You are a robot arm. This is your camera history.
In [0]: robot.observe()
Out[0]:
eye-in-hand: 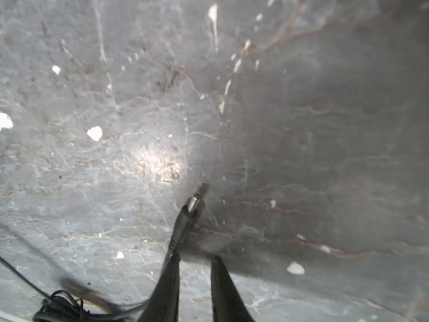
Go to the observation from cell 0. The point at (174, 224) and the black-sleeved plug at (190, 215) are 1.2 cm apart.
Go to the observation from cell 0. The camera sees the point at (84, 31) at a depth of 6.2 cm.
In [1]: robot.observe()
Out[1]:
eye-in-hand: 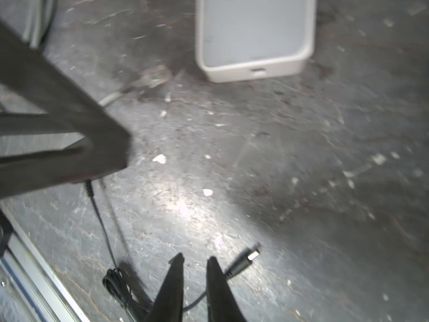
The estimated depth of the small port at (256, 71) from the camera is 12.7 cm.
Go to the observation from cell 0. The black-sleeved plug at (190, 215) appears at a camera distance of 8.6 cm.
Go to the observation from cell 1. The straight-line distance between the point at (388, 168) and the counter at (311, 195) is 4.4 cm.
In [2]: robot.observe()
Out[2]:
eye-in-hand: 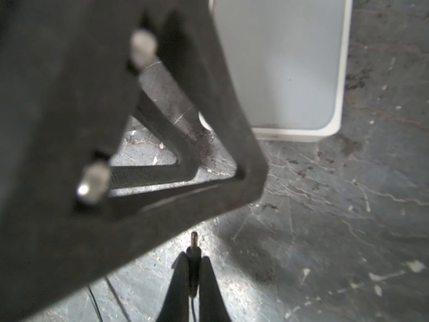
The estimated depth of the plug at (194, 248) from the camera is 8.9 cm.
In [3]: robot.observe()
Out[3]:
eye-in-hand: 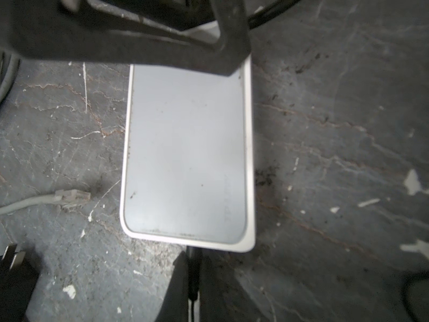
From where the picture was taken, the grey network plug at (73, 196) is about 10.7 cm away.
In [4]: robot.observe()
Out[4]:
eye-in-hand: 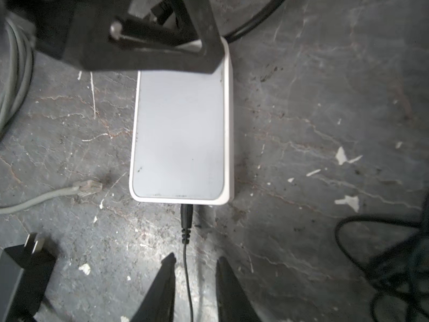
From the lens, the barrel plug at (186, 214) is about 11.6 cm away.
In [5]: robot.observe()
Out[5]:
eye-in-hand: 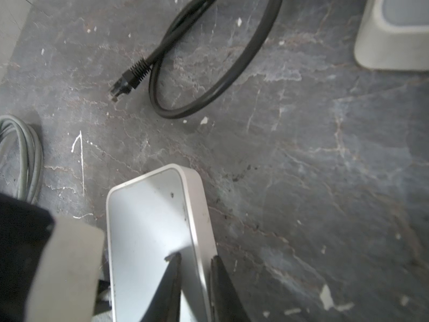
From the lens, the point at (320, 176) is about 9.8 cm away.
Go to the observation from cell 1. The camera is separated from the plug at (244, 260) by 14.4 cm.
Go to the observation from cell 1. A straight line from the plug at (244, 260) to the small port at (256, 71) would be 13.2 cm long.
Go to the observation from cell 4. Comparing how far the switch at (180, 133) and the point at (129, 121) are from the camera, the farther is the point at (129, 121).
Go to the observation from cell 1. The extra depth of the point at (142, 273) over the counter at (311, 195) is 3.8 cm.
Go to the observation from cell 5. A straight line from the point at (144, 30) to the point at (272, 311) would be 22.7 cm long.
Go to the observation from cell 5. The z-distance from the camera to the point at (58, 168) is 19.3 cm.
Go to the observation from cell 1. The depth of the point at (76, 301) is 19.5 cm.
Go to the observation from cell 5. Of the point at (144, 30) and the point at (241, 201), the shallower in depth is the point at (241, 201).
